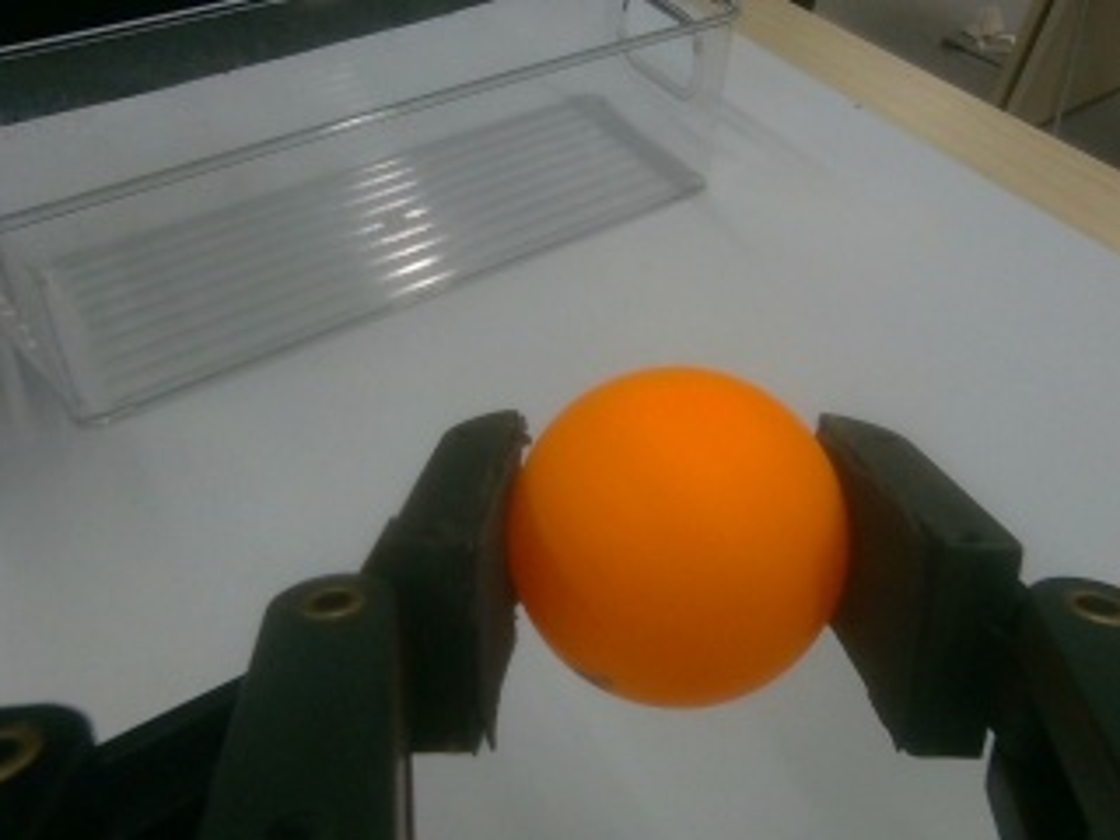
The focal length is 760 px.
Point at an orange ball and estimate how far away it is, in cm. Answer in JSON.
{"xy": [677, 502], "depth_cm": 7.5}
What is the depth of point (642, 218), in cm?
30.9
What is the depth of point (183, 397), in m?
0.245
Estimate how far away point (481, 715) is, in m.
0.071
